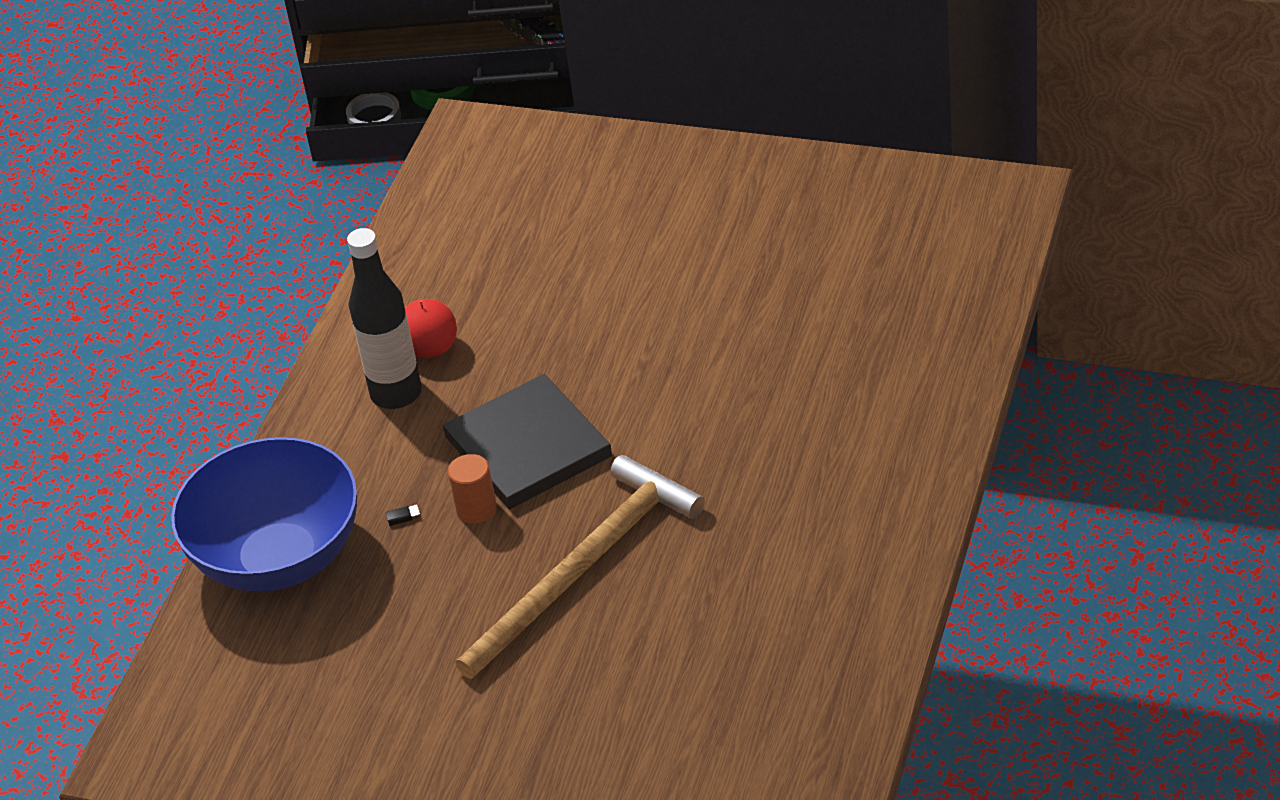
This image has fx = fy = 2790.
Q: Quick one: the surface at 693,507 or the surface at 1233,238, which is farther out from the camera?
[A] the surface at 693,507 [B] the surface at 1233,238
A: B
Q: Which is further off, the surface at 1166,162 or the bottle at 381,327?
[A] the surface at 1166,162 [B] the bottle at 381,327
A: A
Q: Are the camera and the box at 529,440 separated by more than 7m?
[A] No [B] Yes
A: A
